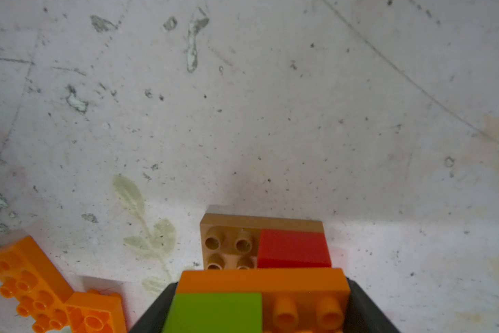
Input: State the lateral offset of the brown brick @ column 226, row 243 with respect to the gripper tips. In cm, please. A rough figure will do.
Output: Left by 2 cm.
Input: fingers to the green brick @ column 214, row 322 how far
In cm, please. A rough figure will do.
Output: 3 cm.
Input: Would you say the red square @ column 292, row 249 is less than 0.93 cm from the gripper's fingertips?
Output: No.
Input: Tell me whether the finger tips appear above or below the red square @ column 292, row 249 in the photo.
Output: Below.
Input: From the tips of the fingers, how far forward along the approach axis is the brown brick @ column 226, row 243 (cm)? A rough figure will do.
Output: 3 cm.
